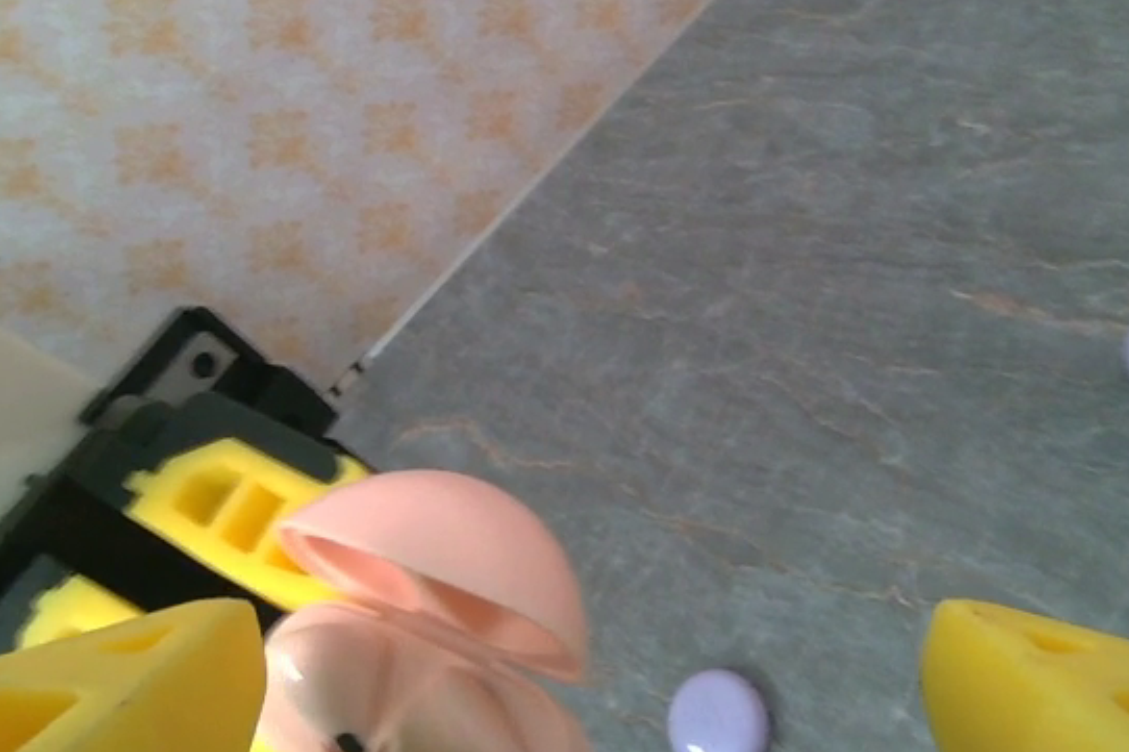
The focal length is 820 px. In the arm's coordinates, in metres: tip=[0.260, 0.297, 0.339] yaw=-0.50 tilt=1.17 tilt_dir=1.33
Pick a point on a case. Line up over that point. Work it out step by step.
Case: pixel (423, 734)
Spot straight below the gripper: (598, 639)
Gap right in the image: about -0.023 m
Gap up in the image: about -0.008 m
Image right, in the arm's axes = (cos(yaw), sin(yaw)) = (cos(-0.50), sin(-0.50)) = (0.878, -0.479)
Image up, in the arm's axes = (-sin(yaw), cos(yaw)) = (0.479, 0.878)
Move = gap right * image right + gap up * image up = -0.023 * (0.878, -0.479) + (-0.008) * (0.479, 0.878) = (-0.024, 0.004) m
Target = tip + move = (0.260, 0.297) + (-0.024, 0.004) = (0.236, 0.301) m
Length of the move = sqrt((-0.024)^2 + 0.004^2) = 0.024 m
Already lined up (within 0.02 m)? 0.024 >= 0.02, so no
